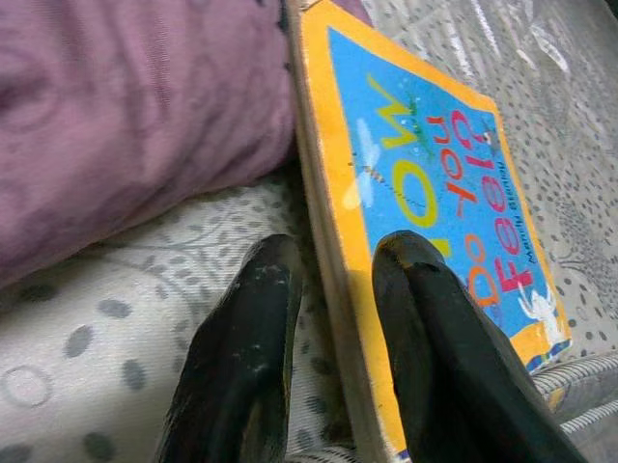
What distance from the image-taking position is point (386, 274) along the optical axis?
86 millimetres

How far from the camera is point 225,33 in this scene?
108 millimetres

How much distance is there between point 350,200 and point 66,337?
0.095 m

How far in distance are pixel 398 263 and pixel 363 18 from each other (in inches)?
5.94

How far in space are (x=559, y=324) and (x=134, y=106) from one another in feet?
0.756

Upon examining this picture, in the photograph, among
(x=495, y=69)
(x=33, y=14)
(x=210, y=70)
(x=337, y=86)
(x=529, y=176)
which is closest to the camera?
(x=33, y=14)

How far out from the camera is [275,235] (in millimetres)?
111

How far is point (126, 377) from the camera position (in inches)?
4.18

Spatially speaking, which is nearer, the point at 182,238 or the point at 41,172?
the point at 41,172

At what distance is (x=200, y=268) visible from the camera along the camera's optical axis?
0.429ft

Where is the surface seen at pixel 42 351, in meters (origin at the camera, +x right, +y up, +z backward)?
(-0.069, -0.031, -0.100)

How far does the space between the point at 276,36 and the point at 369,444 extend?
139mm

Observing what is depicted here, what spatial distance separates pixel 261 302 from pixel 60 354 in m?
0.068

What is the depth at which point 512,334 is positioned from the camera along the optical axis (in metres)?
0.182

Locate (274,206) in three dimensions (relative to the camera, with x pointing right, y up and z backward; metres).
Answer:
(-0.014, 0.010, -0.154)

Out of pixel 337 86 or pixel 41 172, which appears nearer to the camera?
pixel 41 172

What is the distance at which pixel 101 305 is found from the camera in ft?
0.365

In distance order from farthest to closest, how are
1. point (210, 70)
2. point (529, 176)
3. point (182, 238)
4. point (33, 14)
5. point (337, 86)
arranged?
1. point (529, 176)
2. point (337, 86)
3. point (182, 238)
4. point (210, 70)
5. point (33, 14)

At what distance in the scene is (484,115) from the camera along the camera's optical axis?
0.255 m

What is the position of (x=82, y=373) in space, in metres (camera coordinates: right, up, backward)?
(-0.060, -0.037, -0.102)

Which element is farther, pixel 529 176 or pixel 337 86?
pixel 529 176

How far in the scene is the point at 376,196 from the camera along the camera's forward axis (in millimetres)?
150
